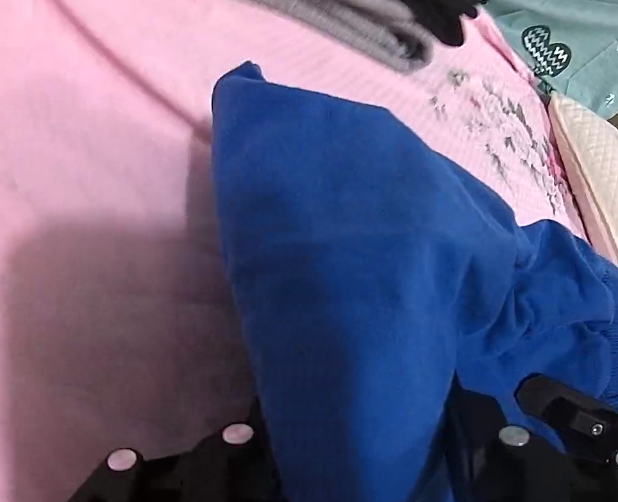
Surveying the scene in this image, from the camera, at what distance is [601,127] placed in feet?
1.943

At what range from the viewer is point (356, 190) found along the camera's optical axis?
10.6cm

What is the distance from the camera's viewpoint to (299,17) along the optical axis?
0.916ft

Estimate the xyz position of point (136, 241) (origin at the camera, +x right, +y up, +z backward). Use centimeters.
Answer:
(-7.0, 0.4, -14.8)

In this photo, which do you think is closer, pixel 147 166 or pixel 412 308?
pixel 412 308

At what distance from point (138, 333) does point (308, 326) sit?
0.257 feet

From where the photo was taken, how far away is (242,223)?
108 mm

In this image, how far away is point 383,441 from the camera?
0.076m

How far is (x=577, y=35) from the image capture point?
592 mm

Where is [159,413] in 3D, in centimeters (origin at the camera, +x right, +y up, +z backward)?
(-5.4, -5.6, -12.4)

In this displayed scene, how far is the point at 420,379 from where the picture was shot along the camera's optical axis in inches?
3.35

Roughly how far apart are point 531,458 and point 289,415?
5.1 centimetres

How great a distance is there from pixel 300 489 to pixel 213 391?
0.247 feet

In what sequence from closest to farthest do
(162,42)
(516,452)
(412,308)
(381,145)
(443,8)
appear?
(516,452) < (412,308) < (381,145) < (162,42) < (443,8)

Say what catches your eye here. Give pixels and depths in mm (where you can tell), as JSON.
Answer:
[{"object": "bright blue fleece pants", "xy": [374, 263], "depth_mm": 93}, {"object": "pink bed sheet", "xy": [21, 173]}]

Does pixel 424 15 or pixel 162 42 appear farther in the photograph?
pixel 424 15

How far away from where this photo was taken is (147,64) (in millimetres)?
184

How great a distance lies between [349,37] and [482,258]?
269 millimetres
